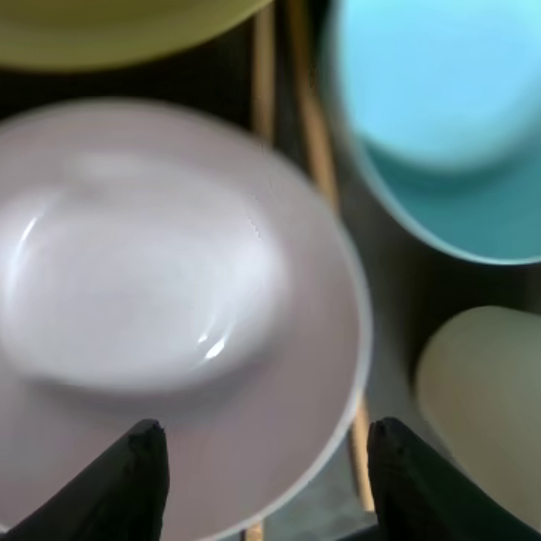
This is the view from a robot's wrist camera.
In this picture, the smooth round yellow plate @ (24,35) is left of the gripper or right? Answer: The answer is left.
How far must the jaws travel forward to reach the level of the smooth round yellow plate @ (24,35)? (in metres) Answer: That'd be 0.079 metres.
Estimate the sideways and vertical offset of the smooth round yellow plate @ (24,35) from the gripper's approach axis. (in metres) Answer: It's 0.066 metres to the left and 0.072 metres up in the gripper's frame.
